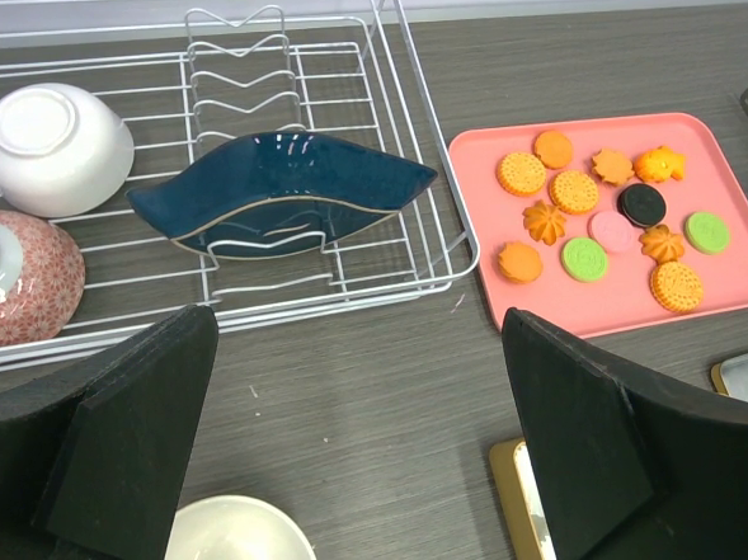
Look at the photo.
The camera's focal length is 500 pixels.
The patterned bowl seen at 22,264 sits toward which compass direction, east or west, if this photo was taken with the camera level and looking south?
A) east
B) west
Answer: A
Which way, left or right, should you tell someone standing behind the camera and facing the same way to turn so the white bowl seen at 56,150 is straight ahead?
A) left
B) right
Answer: A
